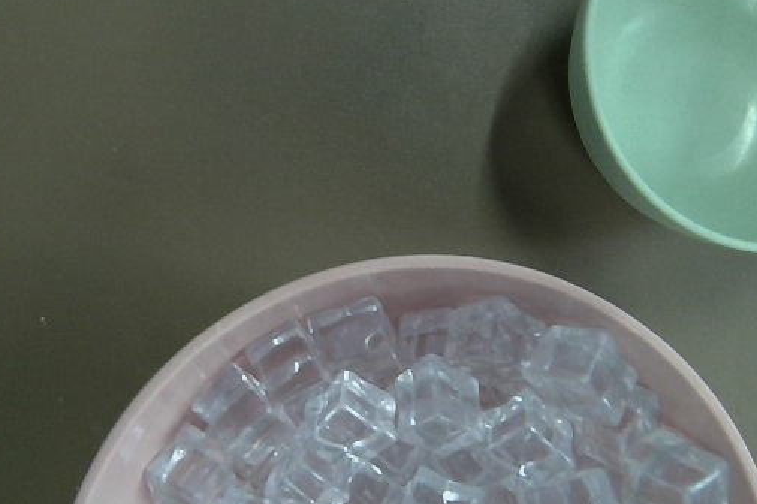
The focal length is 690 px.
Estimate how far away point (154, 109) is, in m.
0.272
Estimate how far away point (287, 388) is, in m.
0.222
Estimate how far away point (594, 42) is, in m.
0.227
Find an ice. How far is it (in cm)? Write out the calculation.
Location: (578, 371)
Edge pixels: (538, 342), (628, 396)
Size in pixels = sqrt((628 - 538)^2 + (396 - 342)^2) = 105 px
Real size: about 3.0 cm
Depth = focal length * real size / size in pixels = 690 * 3.0 / 105 = 19.7 cm
